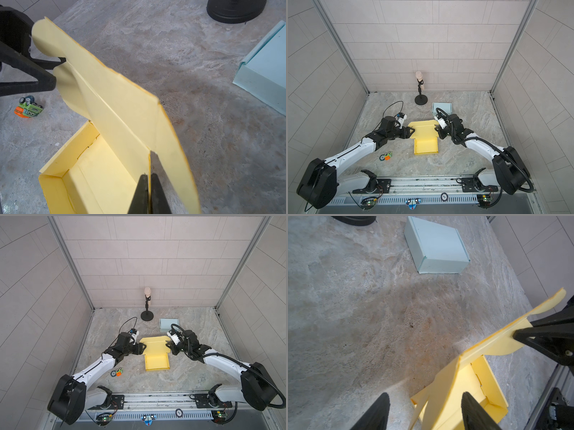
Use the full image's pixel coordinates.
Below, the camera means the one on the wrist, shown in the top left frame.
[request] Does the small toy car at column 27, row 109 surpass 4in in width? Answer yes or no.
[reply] no
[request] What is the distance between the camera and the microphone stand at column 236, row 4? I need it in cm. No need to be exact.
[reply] 29cm
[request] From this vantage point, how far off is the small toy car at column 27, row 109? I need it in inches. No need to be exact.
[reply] 12in
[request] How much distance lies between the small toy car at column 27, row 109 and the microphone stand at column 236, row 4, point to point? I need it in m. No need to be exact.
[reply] 0.50m
